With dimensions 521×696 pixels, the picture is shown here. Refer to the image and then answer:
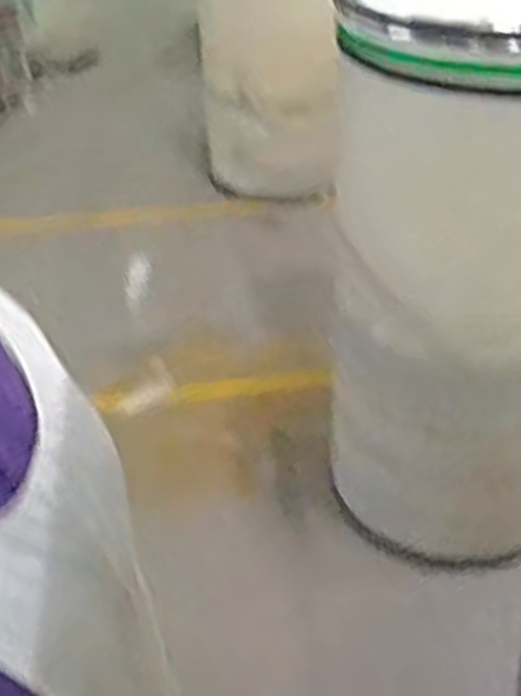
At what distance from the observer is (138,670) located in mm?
575

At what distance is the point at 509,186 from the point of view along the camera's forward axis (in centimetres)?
144.9

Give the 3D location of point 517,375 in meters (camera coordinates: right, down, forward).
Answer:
(0.456, 0.048, 1.648)

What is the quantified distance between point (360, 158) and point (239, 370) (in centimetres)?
108.5

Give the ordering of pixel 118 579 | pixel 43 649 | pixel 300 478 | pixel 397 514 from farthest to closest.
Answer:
1. pixel 300 478
2. pixel 397 514
3. pixel 118 579
4. pixel 43 649

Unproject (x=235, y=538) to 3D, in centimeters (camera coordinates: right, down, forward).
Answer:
(-4.2, 37.3, 197.8)

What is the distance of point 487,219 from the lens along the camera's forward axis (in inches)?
58.81

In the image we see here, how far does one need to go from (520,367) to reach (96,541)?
4.036 ft

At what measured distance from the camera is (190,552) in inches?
77.24

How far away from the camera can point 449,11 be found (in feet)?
5.29

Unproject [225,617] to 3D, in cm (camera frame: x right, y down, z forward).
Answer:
(-5.8, 51.4, 194.7)

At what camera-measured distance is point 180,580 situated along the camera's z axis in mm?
1947

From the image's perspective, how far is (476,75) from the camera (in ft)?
4.43

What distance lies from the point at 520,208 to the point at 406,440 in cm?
53.2

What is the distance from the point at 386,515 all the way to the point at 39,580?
1.50m

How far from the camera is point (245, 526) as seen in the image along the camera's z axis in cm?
200.0

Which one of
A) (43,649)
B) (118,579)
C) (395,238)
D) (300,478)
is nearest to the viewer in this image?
(43,649)

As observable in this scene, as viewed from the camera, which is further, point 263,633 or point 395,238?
point 263,633

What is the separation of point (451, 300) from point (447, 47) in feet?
1.45

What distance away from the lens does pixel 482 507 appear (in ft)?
5.88

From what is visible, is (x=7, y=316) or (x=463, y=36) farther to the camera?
(x=463, y=36)

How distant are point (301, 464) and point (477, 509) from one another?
44.5cm
